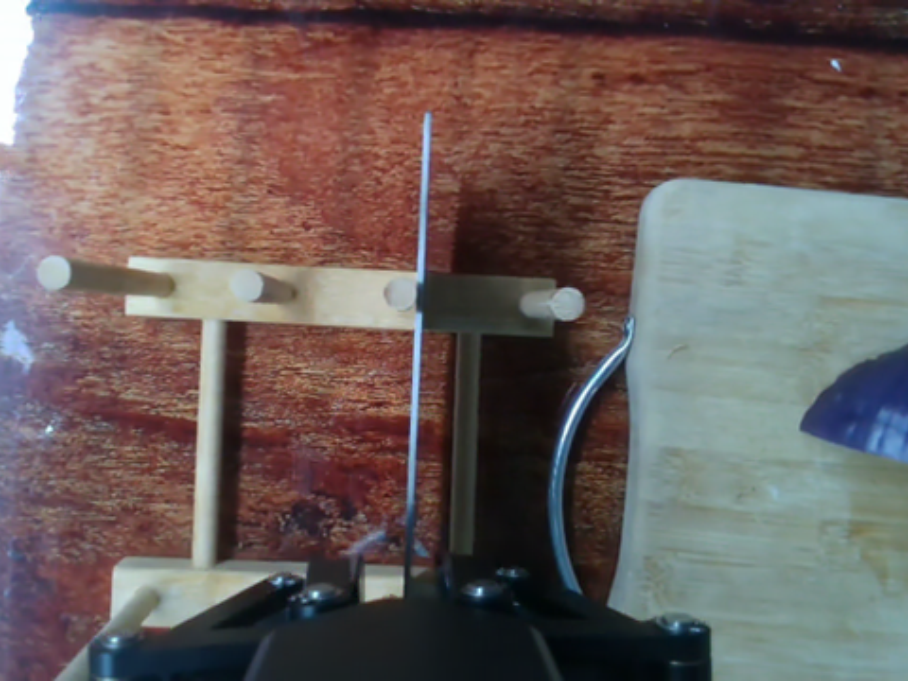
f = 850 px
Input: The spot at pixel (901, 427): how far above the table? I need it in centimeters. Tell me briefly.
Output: Its height is 4.1 cm.
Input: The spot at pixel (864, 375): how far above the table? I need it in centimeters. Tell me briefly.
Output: It's 2.6 cm up.
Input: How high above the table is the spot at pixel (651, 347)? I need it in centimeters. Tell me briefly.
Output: It's 1.5 cm up.
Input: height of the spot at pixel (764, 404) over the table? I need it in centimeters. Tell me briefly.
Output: It's 1.7 cm up.
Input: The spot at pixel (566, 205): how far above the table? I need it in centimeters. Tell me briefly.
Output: It's 0.0 cm up.
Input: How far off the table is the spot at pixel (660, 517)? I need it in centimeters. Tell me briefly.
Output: It's 1.6 cm up.
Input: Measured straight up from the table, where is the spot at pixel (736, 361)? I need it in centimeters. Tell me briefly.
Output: It's 1.7 cm up.
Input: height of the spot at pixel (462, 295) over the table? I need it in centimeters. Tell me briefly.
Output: Its height is 1.7 cm.
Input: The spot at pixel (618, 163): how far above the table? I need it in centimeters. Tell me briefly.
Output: It's 0.0 cm up.
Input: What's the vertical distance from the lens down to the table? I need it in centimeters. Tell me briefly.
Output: It's 32.6 cm up.
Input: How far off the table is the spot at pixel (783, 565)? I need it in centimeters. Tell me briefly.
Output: Its height is 1.7 cm.
